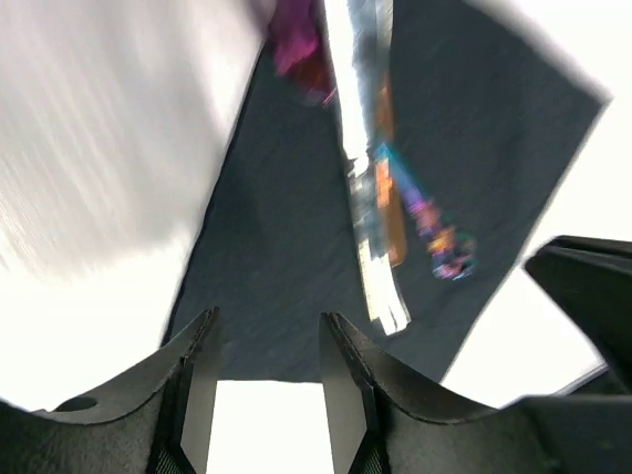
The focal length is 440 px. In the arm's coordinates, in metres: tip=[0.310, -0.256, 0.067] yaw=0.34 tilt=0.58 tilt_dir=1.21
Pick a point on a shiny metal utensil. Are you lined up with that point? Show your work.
Shiny metal utensil: pixel (355, 24)
Spot straight below the gripper: (225, 263)
Offset right in the image ≈ 0.055 m
Offset up in the image ≈ 0.094 m
Image right, in the arm's axes = (cos(yaw), sin(yaw)) = (cos(0.34), sin(0.34)) = (0.943, 0.333)
Image up, in the arm's axes = (-sin(yaw), cos(yaw)) = (-0.333, 0.943)
Move = offset right · image right + offset up · image up = 0.055 · (0.943, 0.333) + 0.094 · (-0.333, 0.943) = (0.021, 0.107) m
New position = tip + move = (0.310, -0.256) + (0.021, 0.107) = (0.331, -0.149) m
Distance to move = √(0.021² + 0.107²) = 0.109 m
Lined up (within 0.02 m)? 0.109 ≥ 0.02, so no
